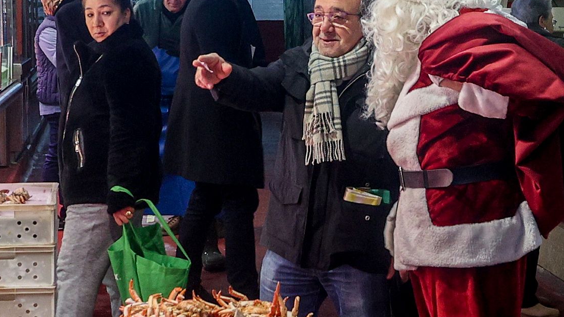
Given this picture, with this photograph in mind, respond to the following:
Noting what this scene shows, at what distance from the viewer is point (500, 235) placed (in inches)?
95.9

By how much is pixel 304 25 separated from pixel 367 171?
679 centimetres

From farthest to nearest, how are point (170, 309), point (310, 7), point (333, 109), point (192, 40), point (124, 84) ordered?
point (310, 7) → point (192, 40) → point (124, 84) → point (333, 109) → point (170, 309)

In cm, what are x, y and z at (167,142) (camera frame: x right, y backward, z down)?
(-62, -498, -9)

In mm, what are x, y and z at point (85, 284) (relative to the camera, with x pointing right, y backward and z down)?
(-824, -3851, 526)

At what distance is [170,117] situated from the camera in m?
4.95

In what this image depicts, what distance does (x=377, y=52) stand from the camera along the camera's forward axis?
8.85 feet

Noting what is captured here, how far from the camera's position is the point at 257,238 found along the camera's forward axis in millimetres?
7090

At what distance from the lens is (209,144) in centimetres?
475

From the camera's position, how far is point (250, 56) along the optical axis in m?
4.99

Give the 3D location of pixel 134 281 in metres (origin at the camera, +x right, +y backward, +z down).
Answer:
(-0.49, -3.06, 0.41)

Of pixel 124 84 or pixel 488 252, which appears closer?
pixel 488 252

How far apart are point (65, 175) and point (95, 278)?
1.47ft

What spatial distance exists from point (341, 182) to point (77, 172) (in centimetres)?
132

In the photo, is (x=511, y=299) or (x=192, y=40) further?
(x=192, y=40)

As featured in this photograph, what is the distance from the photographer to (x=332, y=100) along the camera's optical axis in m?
2.85

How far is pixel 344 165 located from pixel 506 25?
0.77 metres

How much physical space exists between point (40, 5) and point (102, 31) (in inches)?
385

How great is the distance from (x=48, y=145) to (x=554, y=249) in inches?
303

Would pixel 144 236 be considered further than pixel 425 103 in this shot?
Yes

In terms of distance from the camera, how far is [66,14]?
197 inches

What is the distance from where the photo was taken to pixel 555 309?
202 inches

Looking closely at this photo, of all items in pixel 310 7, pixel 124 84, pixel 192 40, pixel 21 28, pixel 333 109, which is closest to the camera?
pixel 333 109
